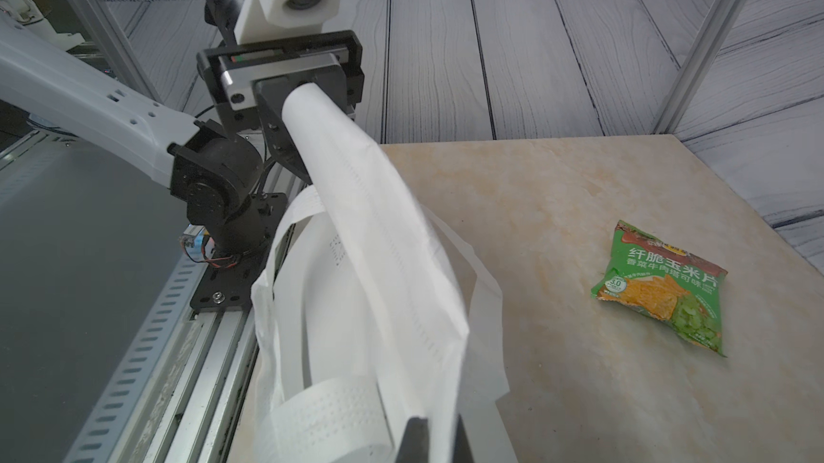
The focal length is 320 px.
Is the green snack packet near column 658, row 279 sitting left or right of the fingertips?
Relative to the end effector, the green snack packet near column 658, row 279 falls on the right.
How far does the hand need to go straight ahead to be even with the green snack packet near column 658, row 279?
The approach depth from the fingertips to the green snack packet near column 658, row 279 is about 238 mm.
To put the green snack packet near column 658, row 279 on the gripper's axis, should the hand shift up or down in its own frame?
In the gripper's own frame, pointing straight at the green snack packet near column 658, row 279 requires the gripper to move down.
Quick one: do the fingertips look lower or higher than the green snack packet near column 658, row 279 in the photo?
The fingertips are lower in the photo.
